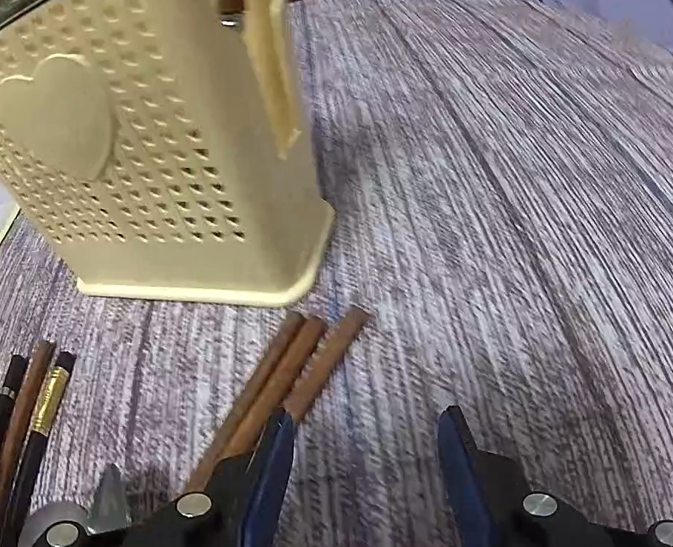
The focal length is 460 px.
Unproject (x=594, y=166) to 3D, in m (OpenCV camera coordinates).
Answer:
(0.133, -0.058, 0.205)

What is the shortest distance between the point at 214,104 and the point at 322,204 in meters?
0.091

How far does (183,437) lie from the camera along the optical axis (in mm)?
149

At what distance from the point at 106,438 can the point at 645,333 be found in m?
0.209

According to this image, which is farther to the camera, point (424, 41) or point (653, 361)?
point (424, 41)

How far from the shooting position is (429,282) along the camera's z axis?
17.5cm

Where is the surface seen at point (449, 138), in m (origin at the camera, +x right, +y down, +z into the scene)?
(0.061, -0.075, 0.239)

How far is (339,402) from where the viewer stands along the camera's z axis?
0.486ft

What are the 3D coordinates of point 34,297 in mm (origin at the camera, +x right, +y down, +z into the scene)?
(-175, 11, 222)

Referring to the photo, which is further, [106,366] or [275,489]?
[106,366]

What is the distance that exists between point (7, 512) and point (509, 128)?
0.316 metres

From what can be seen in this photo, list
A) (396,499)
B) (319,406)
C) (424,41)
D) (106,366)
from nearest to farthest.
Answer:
(396,499) < (319,406) < (106,366) < (424,41)

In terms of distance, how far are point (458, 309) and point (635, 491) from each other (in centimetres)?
9.1

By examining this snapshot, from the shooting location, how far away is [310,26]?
1.399 feet

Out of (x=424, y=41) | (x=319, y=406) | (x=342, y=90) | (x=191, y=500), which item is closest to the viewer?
(x=191, y=500)

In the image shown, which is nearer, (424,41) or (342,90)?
(342,90)

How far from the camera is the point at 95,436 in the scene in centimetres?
15.5

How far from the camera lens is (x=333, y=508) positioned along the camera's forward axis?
12.4cm

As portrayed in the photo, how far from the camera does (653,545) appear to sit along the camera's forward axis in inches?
2.17

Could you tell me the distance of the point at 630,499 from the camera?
10.4cm

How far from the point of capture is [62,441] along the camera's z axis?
15.6cm

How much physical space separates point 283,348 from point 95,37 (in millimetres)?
122

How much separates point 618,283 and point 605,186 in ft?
0.211
